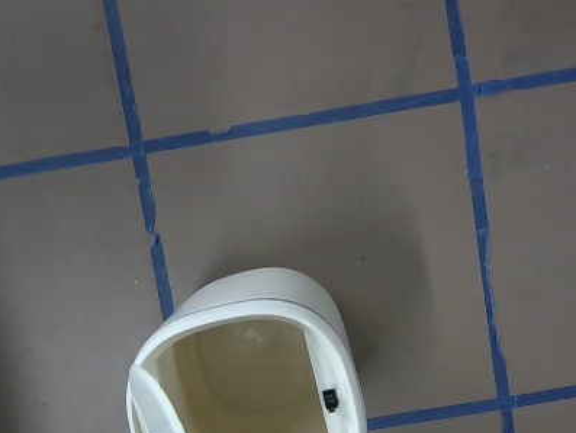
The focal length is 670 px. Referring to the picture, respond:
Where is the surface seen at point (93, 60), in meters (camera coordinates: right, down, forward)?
(-0.137, -0.111, 0.482)

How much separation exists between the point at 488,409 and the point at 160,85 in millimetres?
342

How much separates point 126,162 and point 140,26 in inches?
3.78

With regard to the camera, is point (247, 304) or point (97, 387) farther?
point (97, 387)

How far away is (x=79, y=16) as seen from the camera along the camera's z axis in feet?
1.57

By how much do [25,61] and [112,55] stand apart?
0.06 m

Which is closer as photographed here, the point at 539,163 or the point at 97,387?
the point at 539,163

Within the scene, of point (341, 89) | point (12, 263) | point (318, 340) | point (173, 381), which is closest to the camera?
point (318, 340)

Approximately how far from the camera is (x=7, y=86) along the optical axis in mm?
488

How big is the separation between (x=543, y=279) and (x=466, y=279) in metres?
0.06

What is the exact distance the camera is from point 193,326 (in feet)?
1.20

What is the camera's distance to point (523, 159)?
0.48 metres

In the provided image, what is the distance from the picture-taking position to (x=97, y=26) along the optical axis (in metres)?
0.48

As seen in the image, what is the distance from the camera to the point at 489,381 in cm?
50.2

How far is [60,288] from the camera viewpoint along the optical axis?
510mm

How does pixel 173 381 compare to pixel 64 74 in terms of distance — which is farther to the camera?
pixel 64 74

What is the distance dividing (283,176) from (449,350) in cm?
18.0

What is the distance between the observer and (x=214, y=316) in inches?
14.40

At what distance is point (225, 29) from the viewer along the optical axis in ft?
1.55

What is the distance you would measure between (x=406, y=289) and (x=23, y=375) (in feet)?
0.97

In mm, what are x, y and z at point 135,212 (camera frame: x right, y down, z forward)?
(-111, -3, 498)

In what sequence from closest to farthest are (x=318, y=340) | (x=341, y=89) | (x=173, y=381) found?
(x=318, y=340), (x=173, y=381), (x=341, y=89)

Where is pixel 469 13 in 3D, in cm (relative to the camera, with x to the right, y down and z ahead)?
(12.8, -14.3, 46.3)
